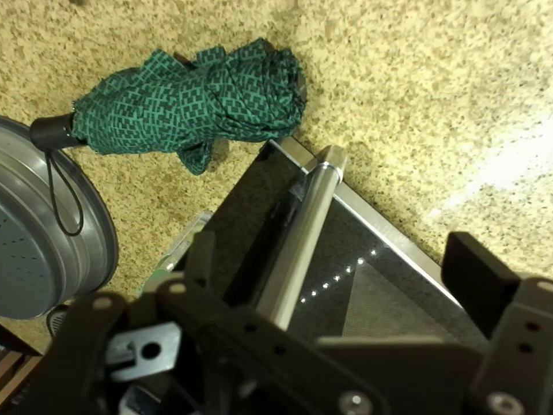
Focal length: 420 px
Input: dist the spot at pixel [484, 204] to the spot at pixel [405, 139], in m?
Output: About 0.083 meters
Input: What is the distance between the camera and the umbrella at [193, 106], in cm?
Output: About 31.0 centimeters
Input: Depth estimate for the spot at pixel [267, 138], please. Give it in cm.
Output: About 31.5 centimeters
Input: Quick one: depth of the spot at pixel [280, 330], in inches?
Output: About 3.6 inches
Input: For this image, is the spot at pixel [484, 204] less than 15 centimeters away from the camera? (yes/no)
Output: No
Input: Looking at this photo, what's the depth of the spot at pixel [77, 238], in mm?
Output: About 453 millimeters
